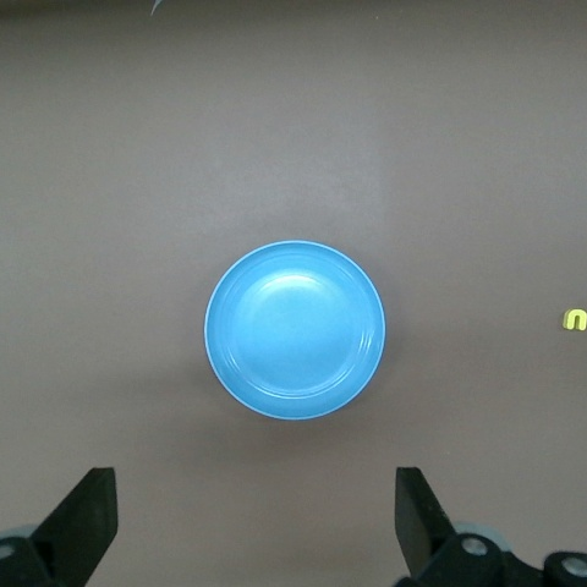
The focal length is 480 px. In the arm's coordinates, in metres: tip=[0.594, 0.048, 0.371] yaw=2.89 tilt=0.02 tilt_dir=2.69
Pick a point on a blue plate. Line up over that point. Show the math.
Blue plate: at (296, 314)
Where the gripper would land: (273, 324)
Error right in the picture ≈ 0.026 m
Error up in the picture ≈ 0.010 m
Picture right, in the arm's axes = (cos(yaw), sin(yaw)) = (cos(2.89), sin(2.89)) = (-0.969, 0.249)
Picture up, in the arm's axes = (-sin(yaw), cos(yaw)) = (-0.249, -0.969)
Move = error right × picture right + error up × picture up = 0.026 × (-0.969, 0.249) + 0.010 × (-0.249, -0.969) = (-0.028, -0.003) m
Target = tip + move = (0.594, 0.048) + (-0.028, -0.003) = (0.566, 0.045) m
Distance to move = √((-0.028)² + (-0.003)²) = 0.028 m
Lined up before moving (within 0.02 m)? 0.028 ≥ 0.02, so no
